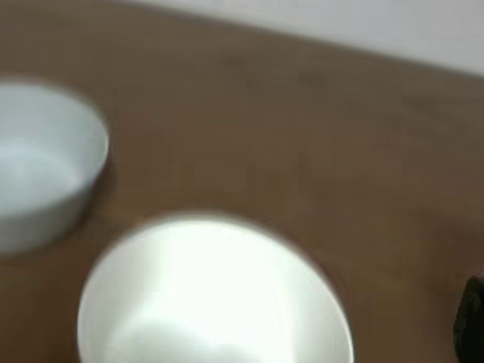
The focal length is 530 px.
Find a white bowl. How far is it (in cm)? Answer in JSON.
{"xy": [215, 328], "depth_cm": 27.2}
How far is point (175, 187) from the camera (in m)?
0.36
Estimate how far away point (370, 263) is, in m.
0.33
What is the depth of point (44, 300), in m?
0.27
